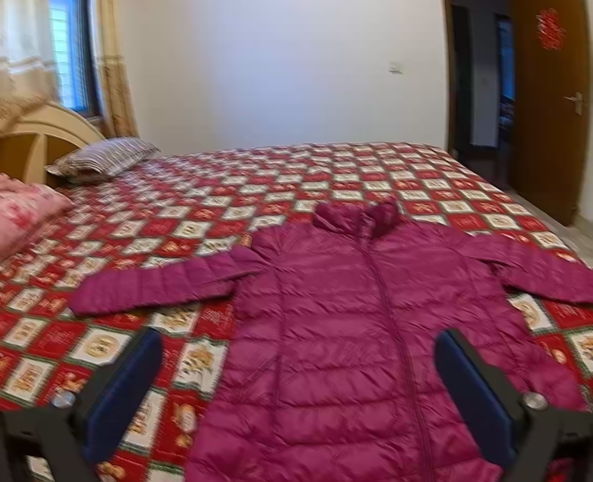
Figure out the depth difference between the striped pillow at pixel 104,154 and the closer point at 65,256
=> The striped pillow at pixel 104,154 is 0.67m farther back.
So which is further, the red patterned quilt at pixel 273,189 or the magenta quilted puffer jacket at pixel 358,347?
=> The red patterned quilt is the farther one.
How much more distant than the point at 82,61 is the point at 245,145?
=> Roughly 0.86m farther from the camera.
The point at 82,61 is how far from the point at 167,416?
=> 2.34m
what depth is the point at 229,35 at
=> Maybe 2.08m.
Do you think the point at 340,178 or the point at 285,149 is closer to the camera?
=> It's the point at 340,178.
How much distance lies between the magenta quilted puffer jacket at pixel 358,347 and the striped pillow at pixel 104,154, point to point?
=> Somewhere around 1.54m.
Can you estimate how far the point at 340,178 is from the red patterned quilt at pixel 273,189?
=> approx 0.24m
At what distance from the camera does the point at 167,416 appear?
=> Approximately 0.32m.
